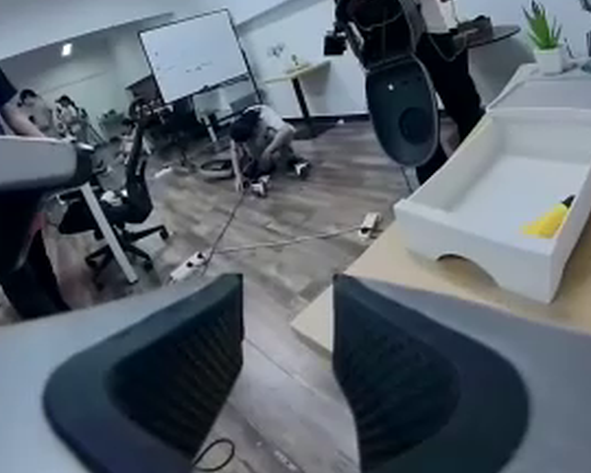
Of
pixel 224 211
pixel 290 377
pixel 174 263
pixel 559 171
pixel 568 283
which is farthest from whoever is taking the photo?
pixel 224 211

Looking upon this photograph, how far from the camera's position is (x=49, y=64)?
3678 millimetres

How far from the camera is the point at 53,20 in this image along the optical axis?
9.932 ft

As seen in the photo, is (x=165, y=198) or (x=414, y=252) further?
(x=165, y=198)

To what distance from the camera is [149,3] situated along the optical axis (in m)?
3.695

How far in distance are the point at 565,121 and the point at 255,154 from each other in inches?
97.13

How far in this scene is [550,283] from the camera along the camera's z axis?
25.3 cm

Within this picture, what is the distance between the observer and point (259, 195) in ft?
8.338

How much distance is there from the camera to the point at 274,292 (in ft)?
5.281

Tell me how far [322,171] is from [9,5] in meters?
4.402

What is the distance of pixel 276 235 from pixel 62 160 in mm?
1844

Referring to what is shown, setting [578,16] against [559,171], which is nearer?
[559,171]

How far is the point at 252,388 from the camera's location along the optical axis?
121.1 cm

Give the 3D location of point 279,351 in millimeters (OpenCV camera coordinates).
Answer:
(-60, 440, 1315)

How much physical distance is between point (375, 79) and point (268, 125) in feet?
4.548

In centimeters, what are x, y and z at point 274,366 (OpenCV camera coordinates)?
(-7.3, 48.1, 126.5)

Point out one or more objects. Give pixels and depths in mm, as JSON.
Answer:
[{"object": "box", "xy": [502, 198], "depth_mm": 384}, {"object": "screwdriver", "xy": [546, 220], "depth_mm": 303}]

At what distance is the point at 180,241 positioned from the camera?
91.02 inches
